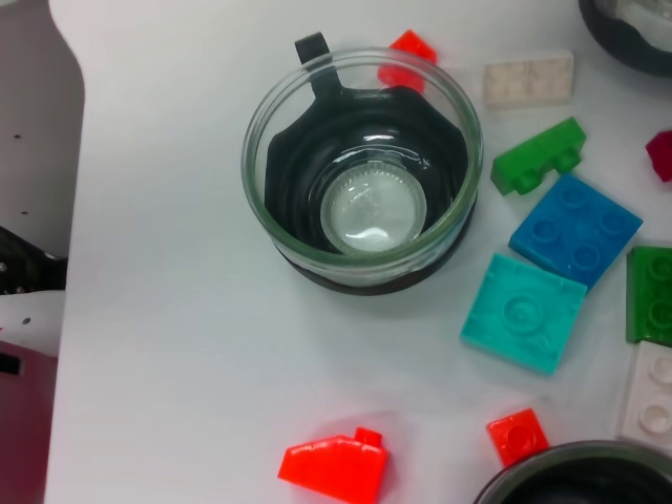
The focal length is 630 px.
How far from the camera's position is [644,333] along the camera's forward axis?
0.207 meters

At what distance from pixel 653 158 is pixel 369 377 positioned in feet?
0.413

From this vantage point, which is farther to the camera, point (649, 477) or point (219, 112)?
point (219, 112)

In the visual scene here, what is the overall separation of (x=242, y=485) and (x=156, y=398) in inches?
1.75

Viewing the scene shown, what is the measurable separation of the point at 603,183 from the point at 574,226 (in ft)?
0.082

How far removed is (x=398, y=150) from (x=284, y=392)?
9.8cm

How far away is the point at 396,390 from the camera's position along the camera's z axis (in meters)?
0.219

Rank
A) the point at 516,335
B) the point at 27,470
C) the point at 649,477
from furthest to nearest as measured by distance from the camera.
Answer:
1. the point at 27,470
2. the point at 516,335
3. the point at 649,477

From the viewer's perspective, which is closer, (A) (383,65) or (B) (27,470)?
(A) (383,65)

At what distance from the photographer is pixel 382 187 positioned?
243 millimetres

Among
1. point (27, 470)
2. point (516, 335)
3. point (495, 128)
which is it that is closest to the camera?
point (516, 335)

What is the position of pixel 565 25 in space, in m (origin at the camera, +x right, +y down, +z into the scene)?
(0.088, -0.090, 0.252)

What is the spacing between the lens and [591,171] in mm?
233

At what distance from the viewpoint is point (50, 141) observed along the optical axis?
30.22 inches

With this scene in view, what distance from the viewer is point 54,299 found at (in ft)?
2.599

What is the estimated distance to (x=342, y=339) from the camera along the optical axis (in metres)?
0.228

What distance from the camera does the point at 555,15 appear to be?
254mm

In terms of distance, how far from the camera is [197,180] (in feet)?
0.842

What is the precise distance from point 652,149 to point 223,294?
0.163 m

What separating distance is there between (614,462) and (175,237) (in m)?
0.171

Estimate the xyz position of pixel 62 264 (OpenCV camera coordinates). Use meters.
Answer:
(-0.470, 0.014, 1.078)

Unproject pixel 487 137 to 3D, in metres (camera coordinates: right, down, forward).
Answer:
(0.055, -0.045, 0.243)

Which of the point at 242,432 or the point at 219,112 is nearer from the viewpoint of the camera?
the point at 242,432
